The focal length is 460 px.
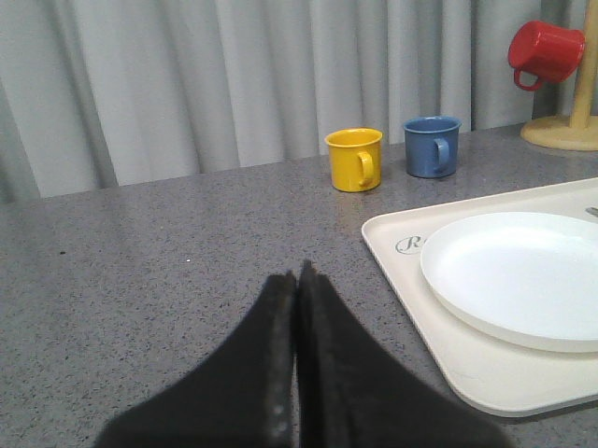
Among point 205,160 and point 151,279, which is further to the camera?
point 205,160

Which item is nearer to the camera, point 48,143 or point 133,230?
point 133,230

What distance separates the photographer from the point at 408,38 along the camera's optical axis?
73.2 cm

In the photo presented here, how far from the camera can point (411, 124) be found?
656mm

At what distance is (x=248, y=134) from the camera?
752 mm

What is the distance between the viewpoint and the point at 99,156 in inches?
29.37

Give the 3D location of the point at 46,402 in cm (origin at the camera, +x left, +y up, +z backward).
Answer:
(18.5, -14.5, -33.6)

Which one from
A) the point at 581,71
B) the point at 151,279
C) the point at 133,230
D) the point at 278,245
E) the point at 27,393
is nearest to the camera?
the point at 27,393

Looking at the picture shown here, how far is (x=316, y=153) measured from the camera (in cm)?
79.1

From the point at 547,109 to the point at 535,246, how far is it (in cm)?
49.0

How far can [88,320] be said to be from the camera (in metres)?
0.423

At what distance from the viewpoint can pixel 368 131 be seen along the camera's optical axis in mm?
644

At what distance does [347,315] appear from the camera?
9.3 centimetres

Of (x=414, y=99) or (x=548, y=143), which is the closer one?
(x=548, y=143)

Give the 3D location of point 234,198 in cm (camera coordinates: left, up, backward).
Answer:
(9.4, 0.7, -65.3)

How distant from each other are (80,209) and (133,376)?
0.405m

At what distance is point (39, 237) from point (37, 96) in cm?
22.2

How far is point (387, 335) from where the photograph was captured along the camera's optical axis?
35.9 cm

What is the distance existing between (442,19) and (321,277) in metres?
0.740

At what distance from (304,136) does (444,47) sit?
272 mm

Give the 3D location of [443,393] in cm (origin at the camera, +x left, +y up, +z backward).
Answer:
(-9.4, -12.5, -30.3)

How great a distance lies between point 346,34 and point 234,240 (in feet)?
1.280

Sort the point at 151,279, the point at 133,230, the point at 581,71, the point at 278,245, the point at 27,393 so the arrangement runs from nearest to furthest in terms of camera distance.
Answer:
the point at 27,393
the point at 151,279
the point at 278,245
the point at 133,230
the point at 581,71
